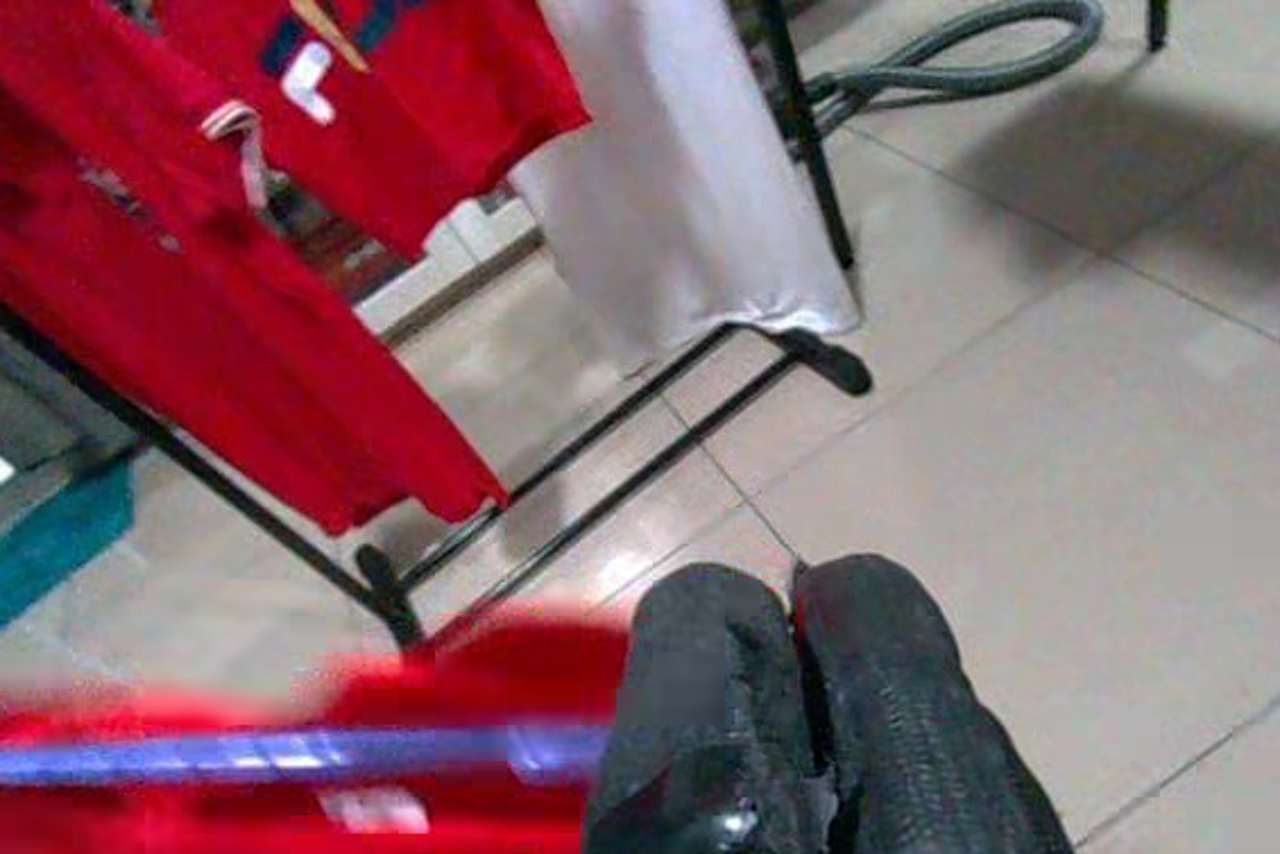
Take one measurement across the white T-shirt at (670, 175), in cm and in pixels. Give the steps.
Actual size ≈ 28.6 cm
Edge pixels: (544, 234), (775, 128)
Size in the image = sqrt((775 - 544)^2 + (234 - 128)^2) = 254 px
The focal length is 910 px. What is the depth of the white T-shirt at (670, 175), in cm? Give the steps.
Distance from the camera = focal length * actual size / size in the image = 910 * 28.6 / 254 = 102.5 cm
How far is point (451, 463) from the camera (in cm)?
94.0
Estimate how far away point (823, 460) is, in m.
1.022
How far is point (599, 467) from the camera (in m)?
1.161
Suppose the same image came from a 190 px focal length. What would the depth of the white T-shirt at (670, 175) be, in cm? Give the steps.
Distance from the camera = focal length * actual size / size in the image = 190 * 28.6 / 254 = 21.4 cm
